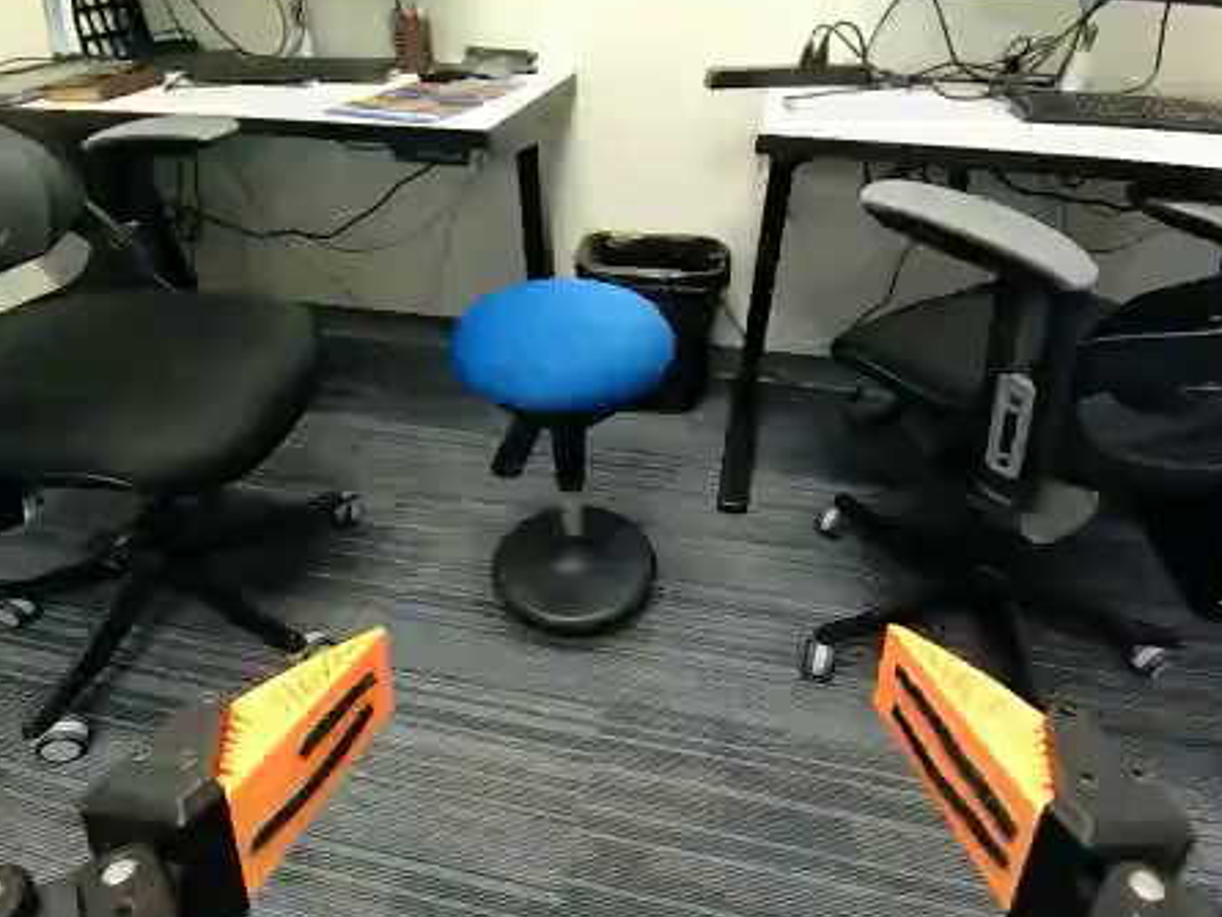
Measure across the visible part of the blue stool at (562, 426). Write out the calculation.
True span ≈ 59.9 cm
Edges: (562, 281), (562, 632)
Span in the image = 632 − 281 = 351 px
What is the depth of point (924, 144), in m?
1.005
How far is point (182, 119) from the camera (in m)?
1.044
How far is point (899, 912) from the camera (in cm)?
88.5
